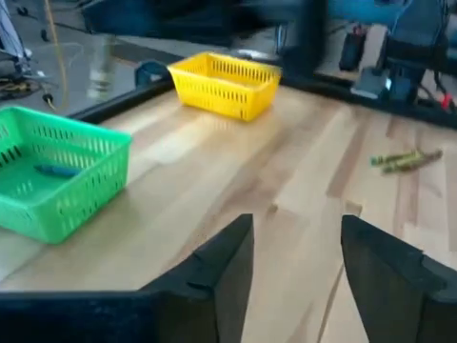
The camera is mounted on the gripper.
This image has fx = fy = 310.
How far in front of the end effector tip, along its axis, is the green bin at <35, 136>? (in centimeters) 22.1
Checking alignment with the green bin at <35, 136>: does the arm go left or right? left
